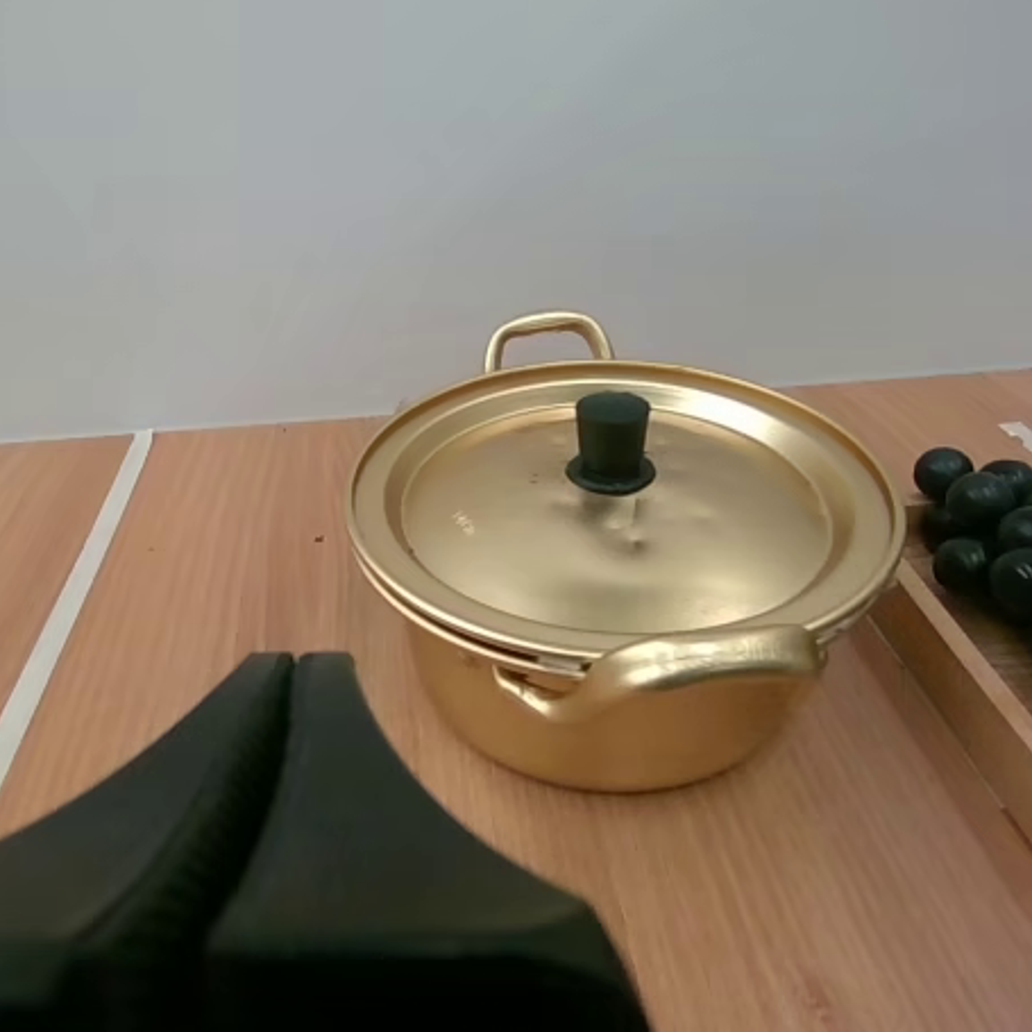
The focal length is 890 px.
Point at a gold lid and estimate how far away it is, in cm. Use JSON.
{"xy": [763, 522], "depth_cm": 25.7}
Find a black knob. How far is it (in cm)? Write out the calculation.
Position in the image: (613, 466)
Edge pixels: (611, 391), (611, 493)
Span in pixels = 493 - 391 = 102 px
Actual span ~ 3.1 cm
Depth = focal length * actual span / span in pixels = 890 * 3.1 / 102 = 27.0 cm
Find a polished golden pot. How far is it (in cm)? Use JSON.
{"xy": [622, 554], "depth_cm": 24.8}
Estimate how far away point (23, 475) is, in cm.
46.7
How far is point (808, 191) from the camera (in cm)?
43.6
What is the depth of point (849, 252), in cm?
45.2
